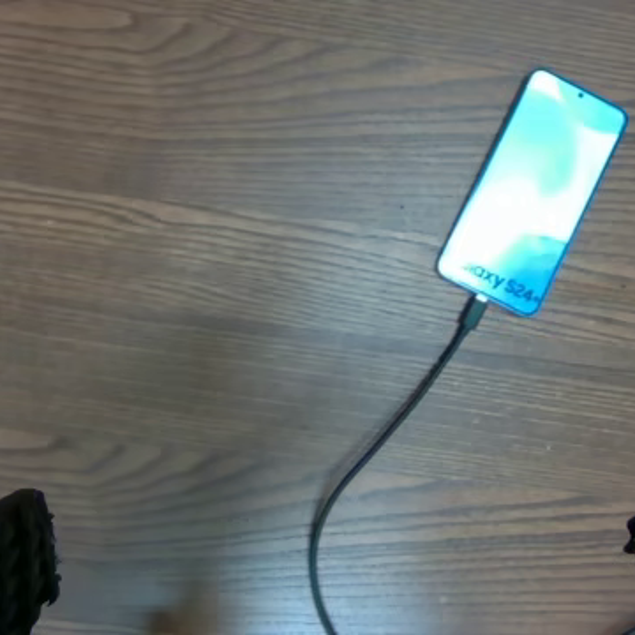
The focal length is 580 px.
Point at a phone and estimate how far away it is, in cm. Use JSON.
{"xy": [528, 201], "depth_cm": 38.6}
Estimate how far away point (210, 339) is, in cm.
38.1
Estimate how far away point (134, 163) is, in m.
0.378
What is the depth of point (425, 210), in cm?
39.0
